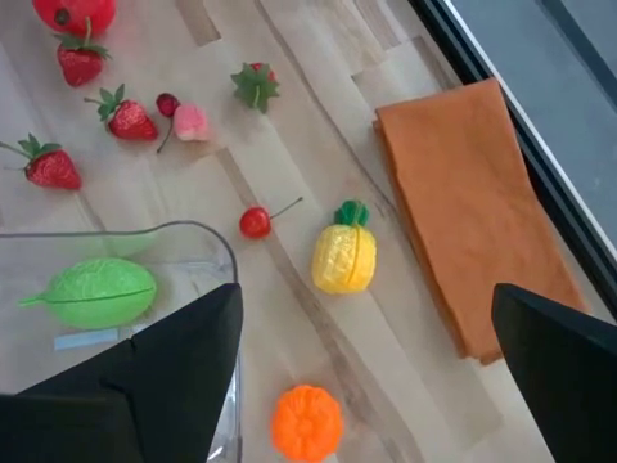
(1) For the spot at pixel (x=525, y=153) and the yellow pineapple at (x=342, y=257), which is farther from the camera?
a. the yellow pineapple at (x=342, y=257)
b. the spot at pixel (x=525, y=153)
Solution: b
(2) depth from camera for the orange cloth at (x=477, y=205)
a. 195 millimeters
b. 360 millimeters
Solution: b
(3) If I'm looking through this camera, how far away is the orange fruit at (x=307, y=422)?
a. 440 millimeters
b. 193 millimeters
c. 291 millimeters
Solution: c
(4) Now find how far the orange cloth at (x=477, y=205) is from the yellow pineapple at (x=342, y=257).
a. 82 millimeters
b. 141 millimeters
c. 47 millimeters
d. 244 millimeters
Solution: b
